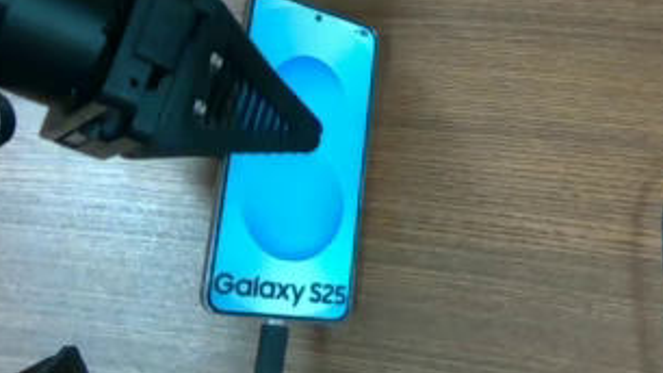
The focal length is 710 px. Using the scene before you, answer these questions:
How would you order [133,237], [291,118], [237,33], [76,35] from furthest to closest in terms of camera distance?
1. [133,237]
2. [291,118]
3. [237,33]
4. [76,35]

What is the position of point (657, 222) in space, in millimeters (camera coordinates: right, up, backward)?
(150, -17, -308)

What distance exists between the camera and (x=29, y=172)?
0.401 meters

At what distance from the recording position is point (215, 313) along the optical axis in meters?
0.355

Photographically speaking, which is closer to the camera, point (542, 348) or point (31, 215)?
point (542, 348)

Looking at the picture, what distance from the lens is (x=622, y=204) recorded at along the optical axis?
313mm

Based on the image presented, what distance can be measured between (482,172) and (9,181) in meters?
0.253

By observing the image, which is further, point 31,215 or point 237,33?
point 31,215

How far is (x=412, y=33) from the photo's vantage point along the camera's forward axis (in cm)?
36.1

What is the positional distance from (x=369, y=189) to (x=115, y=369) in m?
0.149

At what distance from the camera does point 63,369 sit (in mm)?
96

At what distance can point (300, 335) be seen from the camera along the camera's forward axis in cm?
34.1

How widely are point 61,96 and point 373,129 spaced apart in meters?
0.146

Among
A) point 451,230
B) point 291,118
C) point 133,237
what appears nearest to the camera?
point 291,118

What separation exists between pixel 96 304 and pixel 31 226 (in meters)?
0.059

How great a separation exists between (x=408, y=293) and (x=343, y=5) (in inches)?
6.17

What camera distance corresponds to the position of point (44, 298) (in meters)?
0.381

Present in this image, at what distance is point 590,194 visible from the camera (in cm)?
31.9

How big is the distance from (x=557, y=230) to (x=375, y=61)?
4.88 inches

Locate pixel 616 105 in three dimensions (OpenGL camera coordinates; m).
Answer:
(0.138, 0.039, -0.324)

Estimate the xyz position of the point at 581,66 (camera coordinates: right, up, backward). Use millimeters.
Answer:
(125, 60, -334)

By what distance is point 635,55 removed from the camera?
1.074ft

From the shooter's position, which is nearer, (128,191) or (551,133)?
(551,133)
